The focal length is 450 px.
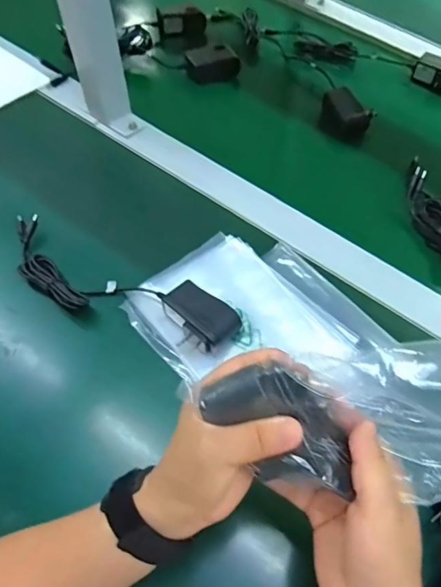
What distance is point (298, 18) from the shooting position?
0.825 m

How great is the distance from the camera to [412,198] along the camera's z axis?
21.97 inches

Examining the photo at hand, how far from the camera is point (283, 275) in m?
0.491

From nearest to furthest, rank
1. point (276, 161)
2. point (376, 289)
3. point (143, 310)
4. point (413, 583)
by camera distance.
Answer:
point (413, 583), point (143, 310), point (376, 289), point (276, 161)

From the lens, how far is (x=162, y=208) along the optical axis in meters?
0.754

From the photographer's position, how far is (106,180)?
682 mm

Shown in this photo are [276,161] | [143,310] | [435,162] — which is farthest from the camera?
[276,161]

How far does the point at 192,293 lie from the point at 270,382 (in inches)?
8.38

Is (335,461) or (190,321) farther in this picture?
(190,321)

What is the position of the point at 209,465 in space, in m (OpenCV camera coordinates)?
(-0.006, 0.094, 0.234)

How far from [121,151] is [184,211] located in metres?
0.134

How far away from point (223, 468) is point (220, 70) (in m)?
0.641

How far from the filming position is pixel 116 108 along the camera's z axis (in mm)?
634

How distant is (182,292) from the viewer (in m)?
0.445

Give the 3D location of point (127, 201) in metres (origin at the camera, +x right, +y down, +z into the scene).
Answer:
(-0.135, -0.129, 0.712)

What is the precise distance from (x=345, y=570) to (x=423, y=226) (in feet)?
1.413

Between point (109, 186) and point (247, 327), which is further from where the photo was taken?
point (109, 186)

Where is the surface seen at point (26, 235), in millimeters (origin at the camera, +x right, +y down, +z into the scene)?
(-205, -56, 516)

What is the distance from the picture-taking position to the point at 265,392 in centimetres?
24.3

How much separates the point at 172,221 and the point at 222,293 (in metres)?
0.321

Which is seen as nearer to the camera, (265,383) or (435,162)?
(265,383)

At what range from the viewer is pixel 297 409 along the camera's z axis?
242 millimetres

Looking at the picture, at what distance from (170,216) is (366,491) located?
604 millimetres
